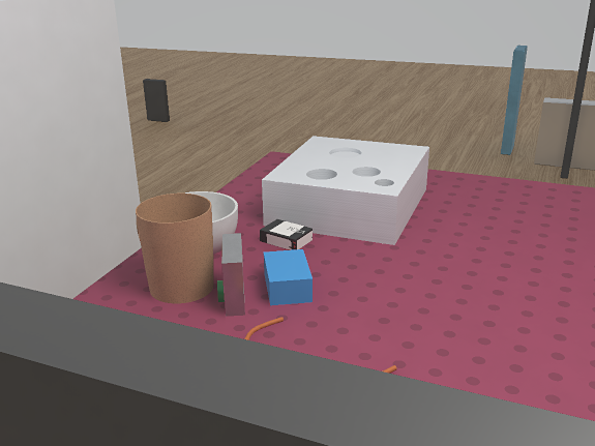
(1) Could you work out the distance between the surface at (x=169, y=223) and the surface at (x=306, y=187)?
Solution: roughly 0.25 metres
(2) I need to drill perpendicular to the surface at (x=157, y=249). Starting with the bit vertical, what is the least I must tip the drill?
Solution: roughly 88 deg
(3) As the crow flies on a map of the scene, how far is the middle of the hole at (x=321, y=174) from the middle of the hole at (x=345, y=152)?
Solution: roughly 0.10 metres
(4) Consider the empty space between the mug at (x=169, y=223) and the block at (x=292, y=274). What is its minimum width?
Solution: roughly 0.06 metres
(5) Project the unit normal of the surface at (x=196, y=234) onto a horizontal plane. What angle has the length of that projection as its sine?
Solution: roughly 88 deg
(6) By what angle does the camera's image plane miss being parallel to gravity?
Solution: roughly 25 deg
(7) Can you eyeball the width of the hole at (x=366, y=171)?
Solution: roughly 0.04 metres
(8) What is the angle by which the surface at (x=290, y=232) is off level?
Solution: roughly 2 deg
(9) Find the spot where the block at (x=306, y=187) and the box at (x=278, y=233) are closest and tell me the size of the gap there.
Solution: roughly 0.01 metres
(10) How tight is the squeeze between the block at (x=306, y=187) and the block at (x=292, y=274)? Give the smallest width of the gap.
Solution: roughly 0.11 metres
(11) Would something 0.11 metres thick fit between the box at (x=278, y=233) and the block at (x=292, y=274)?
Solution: no
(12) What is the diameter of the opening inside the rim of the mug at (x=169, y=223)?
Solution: roughly 0.09 metres
